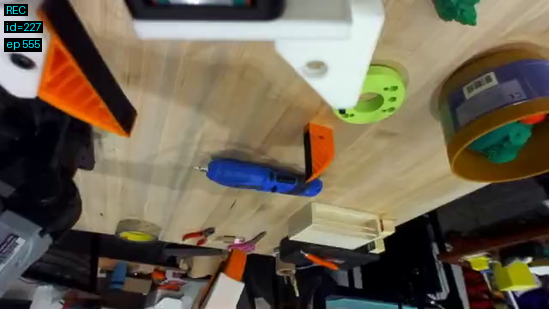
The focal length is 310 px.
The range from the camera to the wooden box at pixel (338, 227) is 688 millimeters.
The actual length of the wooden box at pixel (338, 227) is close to 213 millimeters.
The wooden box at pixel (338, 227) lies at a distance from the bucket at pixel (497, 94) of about 447 millimeters.
